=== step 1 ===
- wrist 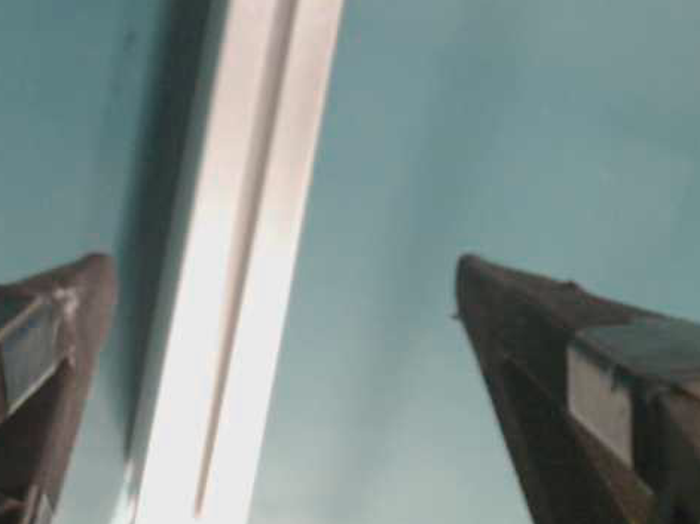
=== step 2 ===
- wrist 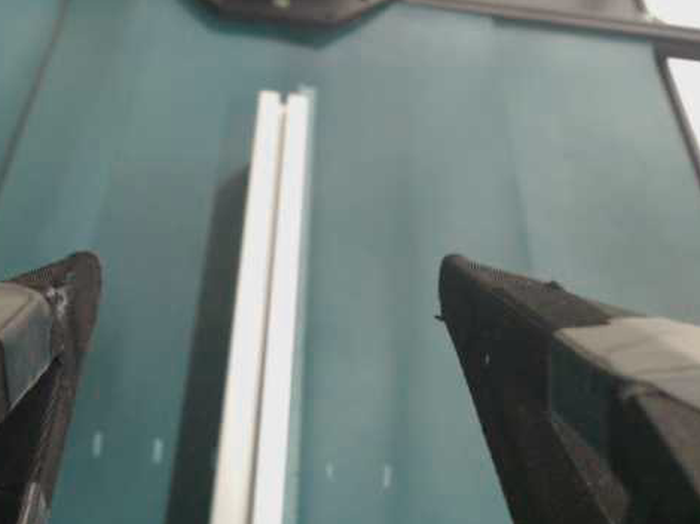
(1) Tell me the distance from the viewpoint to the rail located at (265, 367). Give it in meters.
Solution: 0.52 metres.
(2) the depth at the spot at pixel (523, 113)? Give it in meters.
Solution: 0.77 metres.
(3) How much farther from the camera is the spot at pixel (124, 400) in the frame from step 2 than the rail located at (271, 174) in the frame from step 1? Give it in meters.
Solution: 0.23 metres.
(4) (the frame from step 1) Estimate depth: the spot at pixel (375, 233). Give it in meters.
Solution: 0.34 metres.
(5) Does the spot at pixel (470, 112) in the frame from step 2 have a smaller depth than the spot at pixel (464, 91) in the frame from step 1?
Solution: Nope.
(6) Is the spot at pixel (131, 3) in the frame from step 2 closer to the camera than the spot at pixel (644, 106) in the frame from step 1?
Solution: Nope.
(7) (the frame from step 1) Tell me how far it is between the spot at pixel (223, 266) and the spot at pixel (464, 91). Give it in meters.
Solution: 0.11 metres.
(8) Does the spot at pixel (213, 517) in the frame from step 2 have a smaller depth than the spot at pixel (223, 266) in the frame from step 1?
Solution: Nope.
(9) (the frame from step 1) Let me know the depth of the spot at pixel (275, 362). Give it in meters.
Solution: 0.33 metres.
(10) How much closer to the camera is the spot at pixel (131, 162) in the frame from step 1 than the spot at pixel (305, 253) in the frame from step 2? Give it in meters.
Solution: 0.31 metres.
